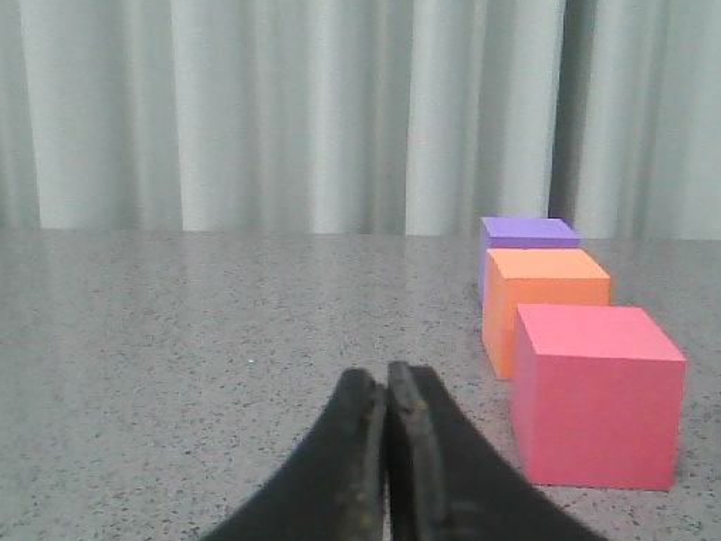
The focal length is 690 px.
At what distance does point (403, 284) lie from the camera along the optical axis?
555 mm

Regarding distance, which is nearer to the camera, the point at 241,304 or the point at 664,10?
the point at 241,304

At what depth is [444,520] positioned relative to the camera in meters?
0.073

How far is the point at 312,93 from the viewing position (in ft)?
2.221

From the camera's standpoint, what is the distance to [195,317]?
486 millimetres

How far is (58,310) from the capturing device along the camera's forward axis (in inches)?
19.73

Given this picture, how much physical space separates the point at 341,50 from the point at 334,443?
619 millimetres

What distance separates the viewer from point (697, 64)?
682 mm

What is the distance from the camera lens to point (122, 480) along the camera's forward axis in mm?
303

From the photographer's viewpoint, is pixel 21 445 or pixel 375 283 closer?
pixel 21 445

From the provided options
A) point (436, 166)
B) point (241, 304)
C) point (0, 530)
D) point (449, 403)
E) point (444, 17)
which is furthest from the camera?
point (436, 166)

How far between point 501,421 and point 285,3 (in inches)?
18.96

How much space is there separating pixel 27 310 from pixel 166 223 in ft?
0.837

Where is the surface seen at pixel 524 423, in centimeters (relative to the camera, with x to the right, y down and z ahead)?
(7.3, 6.8, 31.1)

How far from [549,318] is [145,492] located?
19.0 centimetres

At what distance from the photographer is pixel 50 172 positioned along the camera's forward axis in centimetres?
70.3

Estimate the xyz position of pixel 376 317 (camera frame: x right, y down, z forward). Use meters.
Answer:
(0.011, 0.033, 0.487)

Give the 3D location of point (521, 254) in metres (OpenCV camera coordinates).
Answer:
(0.098, -0.009, 0.418)

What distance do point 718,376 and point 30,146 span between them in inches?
25.53

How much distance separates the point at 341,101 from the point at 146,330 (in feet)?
1.055

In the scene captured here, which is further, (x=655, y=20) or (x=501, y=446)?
(x=655, y=20)

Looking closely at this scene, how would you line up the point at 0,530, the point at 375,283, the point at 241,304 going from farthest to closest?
1. the point at 375,283
2. the point at 241,304
3. the point at 0,530

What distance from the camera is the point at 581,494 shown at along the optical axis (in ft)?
0.953
